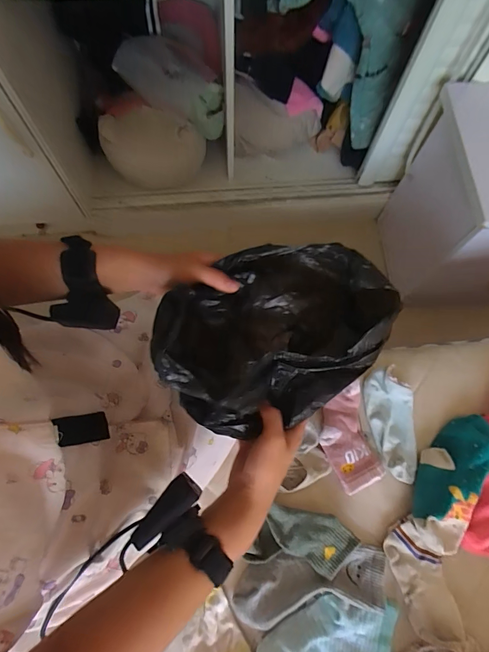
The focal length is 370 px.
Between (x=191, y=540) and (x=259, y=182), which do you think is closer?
(x=191, y=540)

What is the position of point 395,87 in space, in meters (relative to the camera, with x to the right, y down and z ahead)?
(0.359, -0.567, 0.896)

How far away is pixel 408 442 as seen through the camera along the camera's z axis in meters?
0.558

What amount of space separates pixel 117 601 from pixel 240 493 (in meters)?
0.137

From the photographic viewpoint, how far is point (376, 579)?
0.500 meters

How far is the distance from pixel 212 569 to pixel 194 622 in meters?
0.236

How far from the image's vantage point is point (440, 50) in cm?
76.8

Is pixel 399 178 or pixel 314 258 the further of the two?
pixel 399 178

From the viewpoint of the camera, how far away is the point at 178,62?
876 mm

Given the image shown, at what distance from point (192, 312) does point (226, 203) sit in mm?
750

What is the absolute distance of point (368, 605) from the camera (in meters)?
0.481

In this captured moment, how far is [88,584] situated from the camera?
0.394 m

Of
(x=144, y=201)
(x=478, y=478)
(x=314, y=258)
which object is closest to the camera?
(x=314, y=258)

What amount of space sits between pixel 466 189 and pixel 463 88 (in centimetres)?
20.1

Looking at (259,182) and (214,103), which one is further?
(259,182)

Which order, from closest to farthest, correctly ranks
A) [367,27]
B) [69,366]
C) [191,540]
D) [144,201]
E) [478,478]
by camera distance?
[191,540], [69,366], [478,478], [367,27], [144,201]

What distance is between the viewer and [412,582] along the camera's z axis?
498 mm

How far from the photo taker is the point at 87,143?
1.014 metres

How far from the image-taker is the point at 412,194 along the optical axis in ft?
3.331

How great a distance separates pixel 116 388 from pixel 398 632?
51.2 cm

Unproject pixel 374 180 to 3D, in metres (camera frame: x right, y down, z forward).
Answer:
(0.383, -0.425, 1.095)

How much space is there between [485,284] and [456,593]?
728 millimetres

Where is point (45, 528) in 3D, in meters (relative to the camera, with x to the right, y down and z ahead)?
(-0.159, 0.162, 0.287)
